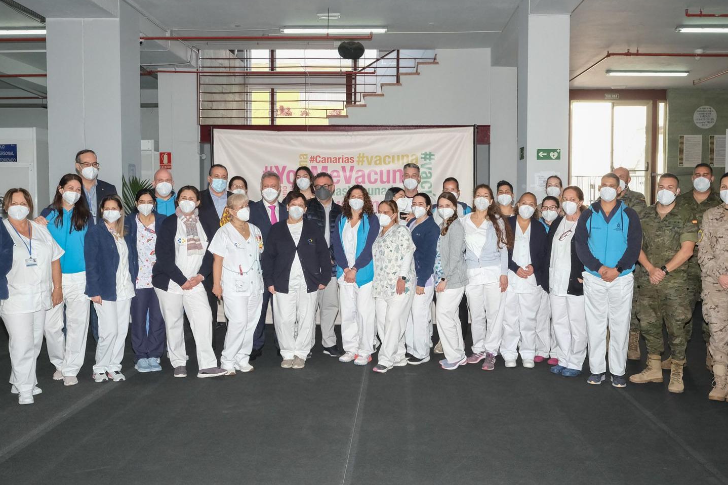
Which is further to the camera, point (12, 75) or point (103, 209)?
point (12, 75)

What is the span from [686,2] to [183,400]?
7.87 metres

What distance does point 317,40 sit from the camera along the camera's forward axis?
35.9ft

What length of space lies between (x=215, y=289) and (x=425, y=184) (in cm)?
584

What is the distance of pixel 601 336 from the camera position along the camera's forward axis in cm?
548

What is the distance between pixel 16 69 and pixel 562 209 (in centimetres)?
1185

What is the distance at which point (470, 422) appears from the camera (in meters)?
4.53

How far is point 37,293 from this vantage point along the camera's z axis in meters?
4.89

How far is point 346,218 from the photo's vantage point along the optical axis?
6.27 meters

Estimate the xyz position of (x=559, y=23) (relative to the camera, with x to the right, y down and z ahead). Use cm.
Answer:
(250, -280, 823)

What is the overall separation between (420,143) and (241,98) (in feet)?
15.2

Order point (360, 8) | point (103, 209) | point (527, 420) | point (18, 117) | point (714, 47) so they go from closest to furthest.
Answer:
point (527, 420) < point (103, 209) < point (360, 8) < point (714, 47) < point (18, 117)

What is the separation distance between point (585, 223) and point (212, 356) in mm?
3413

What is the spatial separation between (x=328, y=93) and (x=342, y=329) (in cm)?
881

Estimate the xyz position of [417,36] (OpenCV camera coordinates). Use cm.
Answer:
(90, -344, 1080)

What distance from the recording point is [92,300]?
5316 mm

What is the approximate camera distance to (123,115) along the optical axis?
27.7 feet

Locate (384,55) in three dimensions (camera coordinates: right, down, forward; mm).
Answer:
(403, -3662, 12668)

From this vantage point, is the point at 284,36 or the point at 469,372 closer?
the point at 469,372

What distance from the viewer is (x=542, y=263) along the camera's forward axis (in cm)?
601

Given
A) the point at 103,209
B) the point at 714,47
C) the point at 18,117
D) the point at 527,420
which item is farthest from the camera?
the point at 18,117

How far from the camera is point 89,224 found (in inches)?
214
